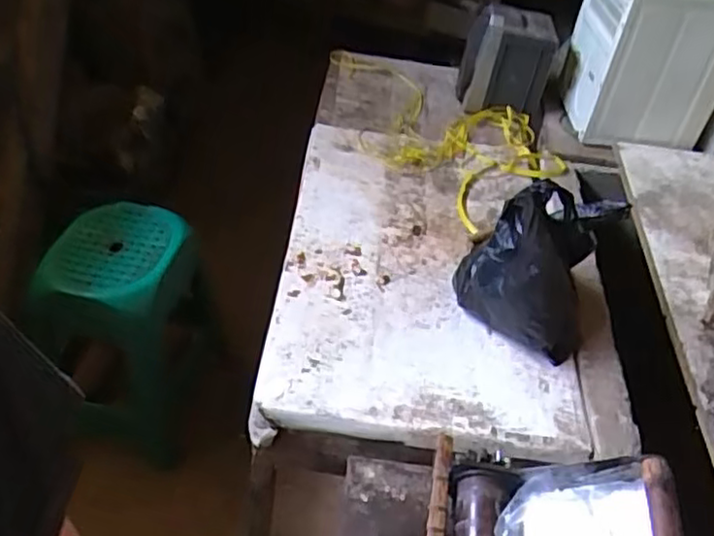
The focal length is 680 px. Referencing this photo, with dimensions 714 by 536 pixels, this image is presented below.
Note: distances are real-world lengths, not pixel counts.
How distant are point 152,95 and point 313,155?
31.51 inches

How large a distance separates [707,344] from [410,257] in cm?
56.6

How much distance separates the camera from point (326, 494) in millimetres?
1512

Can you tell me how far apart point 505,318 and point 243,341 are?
2.684ft

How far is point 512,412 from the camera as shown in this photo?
1093 mm

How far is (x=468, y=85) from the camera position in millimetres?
1794

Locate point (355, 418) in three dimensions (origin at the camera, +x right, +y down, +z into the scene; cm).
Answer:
(-0.2, 23.3, 104.5)

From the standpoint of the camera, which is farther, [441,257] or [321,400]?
[441,257]

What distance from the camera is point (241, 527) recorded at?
1.475 m

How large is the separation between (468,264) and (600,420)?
0.347 metres

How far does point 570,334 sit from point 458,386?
236mm

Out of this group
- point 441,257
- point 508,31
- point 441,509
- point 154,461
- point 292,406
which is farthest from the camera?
point 508,31

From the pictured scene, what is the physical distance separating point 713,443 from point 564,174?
29.44 inches

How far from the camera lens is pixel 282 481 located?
153.5 cm

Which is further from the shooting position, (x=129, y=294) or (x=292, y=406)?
(x=129, y=294)

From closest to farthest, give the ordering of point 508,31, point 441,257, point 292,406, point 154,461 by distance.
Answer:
point 292,406
point 441,257
point 154,461
point 508,31

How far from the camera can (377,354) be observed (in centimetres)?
114.7

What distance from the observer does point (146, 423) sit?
1.530 m

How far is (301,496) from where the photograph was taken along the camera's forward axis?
1.514 metres

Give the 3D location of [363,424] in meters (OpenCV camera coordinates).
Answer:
(0.010, 0.243, 1.047)

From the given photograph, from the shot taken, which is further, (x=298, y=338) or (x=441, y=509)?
(x=298, y=338)

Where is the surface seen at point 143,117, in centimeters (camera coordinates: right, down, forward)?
(-65.9, -46.2, 208.1)

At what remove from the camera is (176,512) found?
1.477 metres
